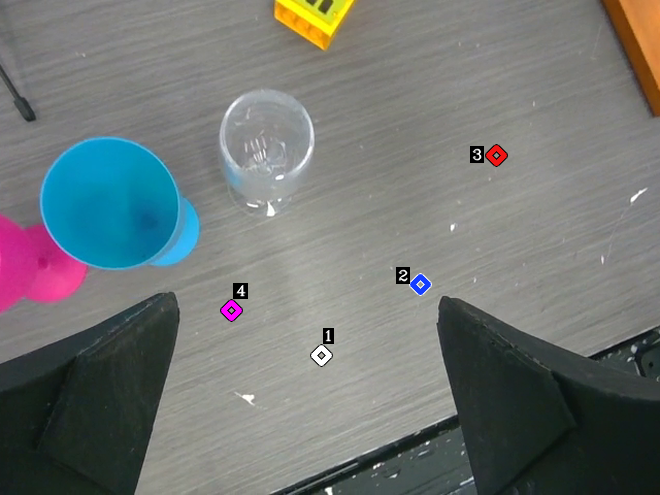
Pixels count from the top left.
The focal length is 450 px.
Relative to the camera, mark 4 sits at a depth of 44.2 cm.
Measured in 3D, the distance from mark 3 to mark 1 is 29.0 cm.
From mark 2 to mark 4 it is 19.9 cm.
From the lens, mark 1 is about 45.6 cm away.
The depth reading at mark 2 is 47.8 cm.
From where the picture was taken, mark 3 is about 49.9 cm away.
